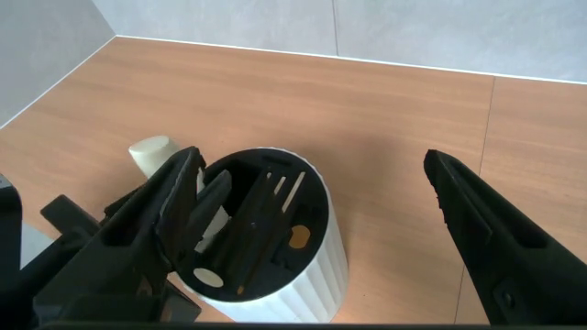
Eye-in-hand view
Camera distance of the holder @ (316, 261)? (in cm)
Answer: 23.8 cm
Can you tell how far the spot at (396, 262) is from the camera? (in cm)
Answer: 40.6 cm
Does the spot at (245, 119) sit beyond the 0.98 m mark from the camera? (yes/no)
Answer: no
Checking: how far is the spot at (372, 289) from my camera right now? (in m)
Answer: 0.391 m
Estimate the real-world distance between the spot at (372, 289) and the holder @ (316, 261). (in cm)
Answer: 19.6 cm
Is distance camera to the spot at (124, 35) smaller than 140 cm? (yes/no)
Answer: yes
